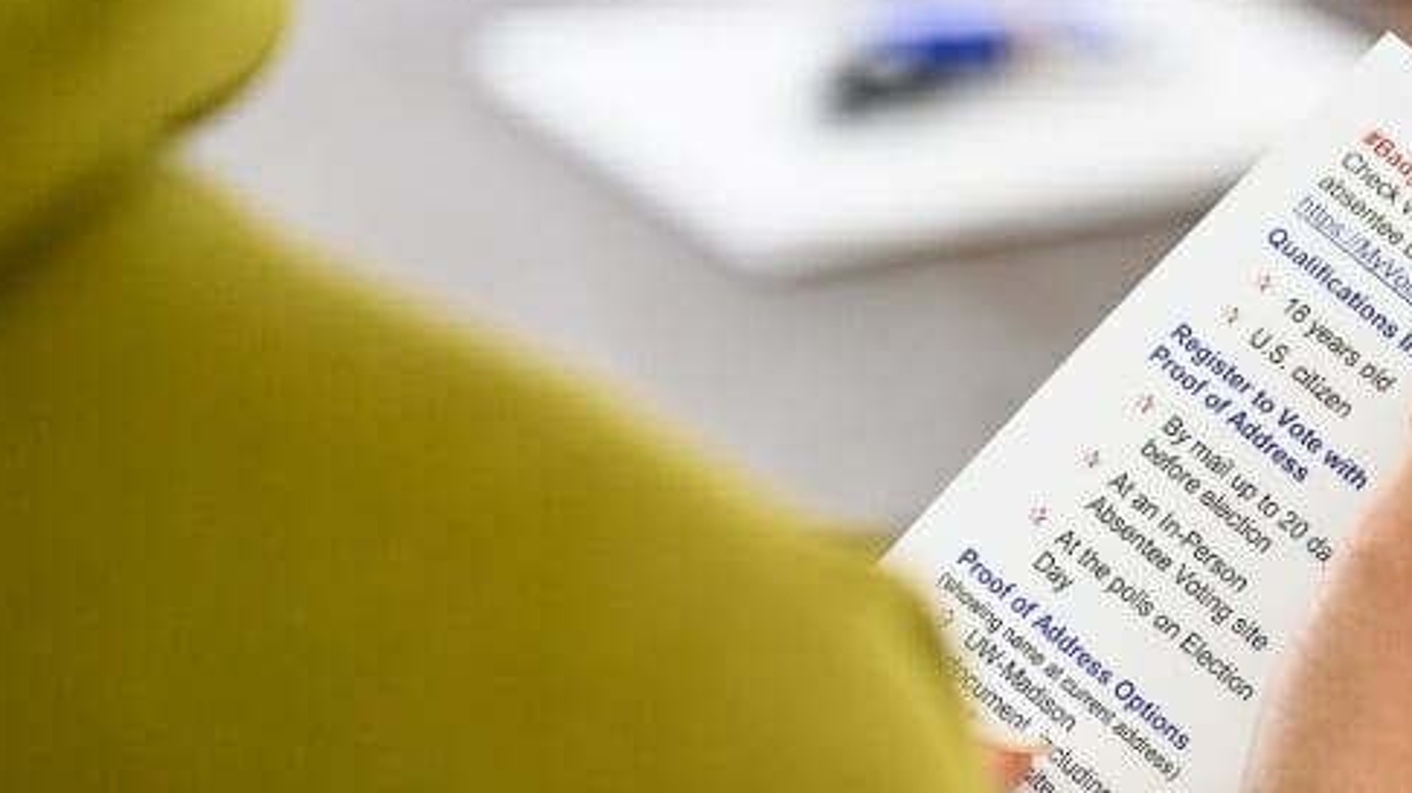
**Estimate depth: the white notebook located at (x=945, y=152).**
1.19 metres

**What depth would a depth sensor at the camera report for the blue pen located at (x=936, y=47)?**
1.23 metres

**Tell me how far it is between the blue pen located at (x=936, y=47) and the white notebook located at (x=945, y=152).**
0.05 metres

